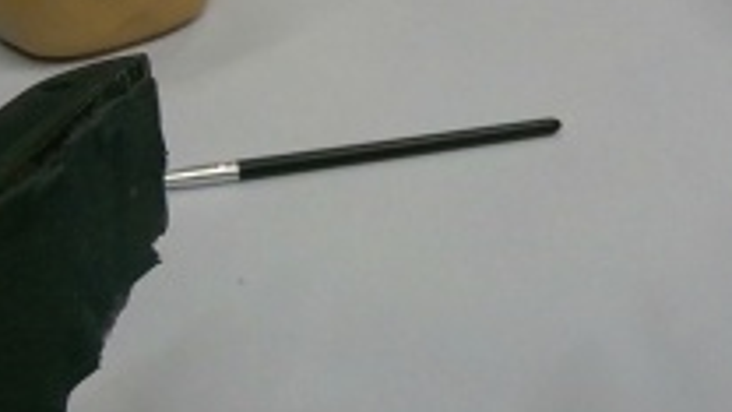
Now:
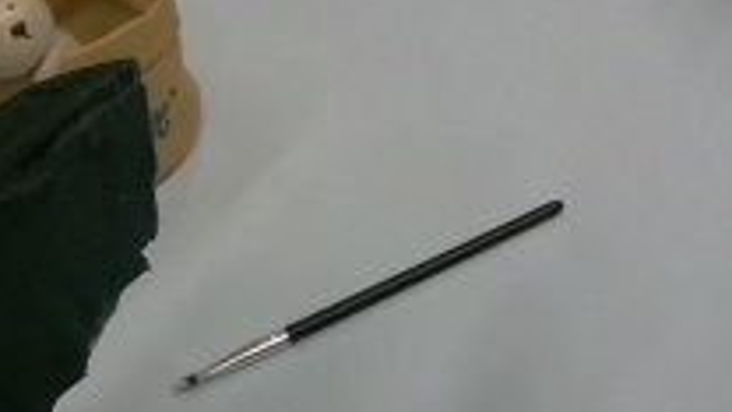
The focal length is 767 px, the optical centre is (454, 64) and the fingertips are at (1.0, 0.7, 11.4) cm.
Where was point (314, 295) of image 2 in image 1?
[276, 146]
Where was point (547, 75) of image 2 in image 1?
[564, 28]
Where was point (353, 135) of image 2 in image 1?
[356, 38]
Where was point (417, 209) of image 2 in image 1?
[404, 102]
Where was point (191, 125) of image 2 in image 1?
out of view
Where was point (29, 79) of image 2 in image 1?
out of view
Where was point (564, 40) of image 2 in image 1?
[588, 7]
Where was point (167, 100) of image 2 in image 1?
out of view
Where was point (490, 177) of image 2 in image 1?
[488, 92]
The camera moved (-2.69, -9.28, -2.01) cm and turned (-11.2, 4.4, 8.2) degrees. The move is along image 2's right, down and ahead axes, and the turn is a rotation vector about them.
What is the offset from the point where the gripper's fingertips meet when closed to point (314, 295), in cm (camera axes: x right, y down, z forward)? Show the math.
Match in image 1: (276, 146)
Lens distortion: small
With the camera's turn undone = (276, 146) rotated by (11.2, -4.4, -8.2) degrees = (217, 25)
Shift in y = 25 − 295 = -270 px
Pixels from centre = 25 − 64 = -39 px
Depth = (focal length × move down − pixels from centre × move ahead) ÷ shift = (767 × (-9.28) − (-39) × (-2.01)) ÷ (-270) = (-7117.76 − 78.39) ÷ (-270) = -7196.15 ÷ (-270) = 26.7 cm
Right of the camera = (x − centre x) × depth ÷ focal length = (314 − 454) × 26.7 ÷ 767 = -4.9 cm
Down from the camera = (y − centre y) × depth ÷ focal length = (295 − 64) × 26.7 ÷ 767 = 8.0 cm
Offset = (right, down, depth) − fingertips = (-4.9, 8.0, 26.7) − (1.0, 0.7, 11.4) = (-5.9, 7.3, 15.3) cm
Is that point where the fingertips would close? no
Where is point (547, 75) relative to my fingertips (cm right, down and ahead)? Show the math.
Match in image 1: (564, 28)
Lens distortion: small
With the camera's turn undone = (564, 28) rotated by (11.2, -4.4, -8.2) degrees = (490, -136)
Shift in y = -136 − 75 = -211 px
Pixels from centre = -136 − 64 = -200 px
Depth = (focal length × move down − pixels from centre × move ahead) ÷ shift = (767 × (-9.28) − (-200) × (-2.01)) ÷ (-211) = (-7117.76 − 402) ÷ (-211) = -7519.76 ÷ (-211) = 35.6 cm
Right of the camera = (x − centre x) × depth ÷ focal length = (547 − 454) × 35.6 ÷ 767 = 4.3 cm
Down from the camera = (y − centre y) × depth ÷ focal length = (75 − 64) × 35.6 ÷ 767 = 0.5 cm
Offset = (right, down, depth) − fingertips = (4.3, 0.5, 35.6) − (1.0, 0.7, 11.4) = (3.3, -0.2, 24.2) cm
Is that point where the fingertips would close? no
